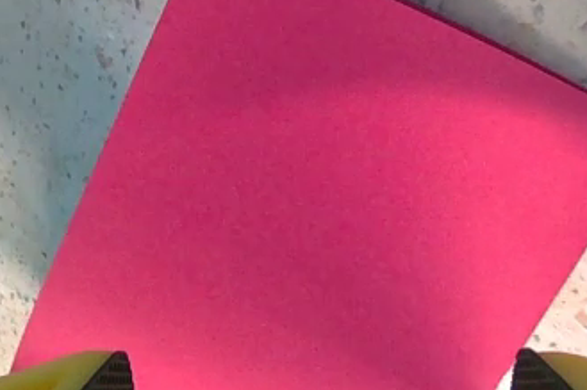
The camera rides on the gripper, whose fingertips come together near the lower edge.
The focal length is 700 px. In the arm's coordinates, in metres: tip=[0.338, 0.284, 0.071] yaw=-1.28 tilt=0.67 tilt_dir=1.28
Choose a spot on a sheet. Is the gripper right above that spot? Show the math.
Sheet: at (347, 209)
Spot straight below the gripper: (473, 274)
Gap right in the picture: about -0.023 m
Gap up in the picture: about 0.013 m
Picture right, in the arm's axes = (cos(yaw), sin(yaw)) = (cos(-1.28), sin(-1.28)) = (0.287, -0.958)
Picture up, in the arm's axes = (-sin(yaw), cos(yaw)) = (0.958, 0.287)
Move = gap right * picture right + gap up * picture up = -0.023 * (0.287, -0.958) + 0.013 * (0.958, 0.287) = (0.006, 0.026) m
Goal = tip + move = (0.338, 0.284) + (0.006, 0.026) = (0.344, 0.310) m
Distance to move = sqrt(0.006^2 + 0.026^2) = 0.027 m
Lined up (within 0.02 m)? 0.027 >= 0.02, so no
